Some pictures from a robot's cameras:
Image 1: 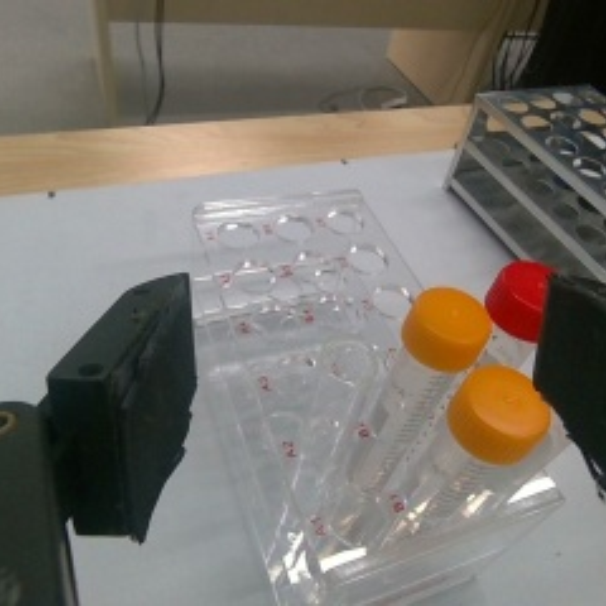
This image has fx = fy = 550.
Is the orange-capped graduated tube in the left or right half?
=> right
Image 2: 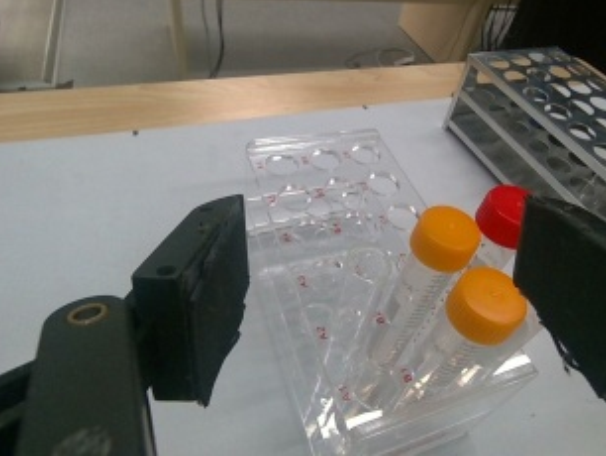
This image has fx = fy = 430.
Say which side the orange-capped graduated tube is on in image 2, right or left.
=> right
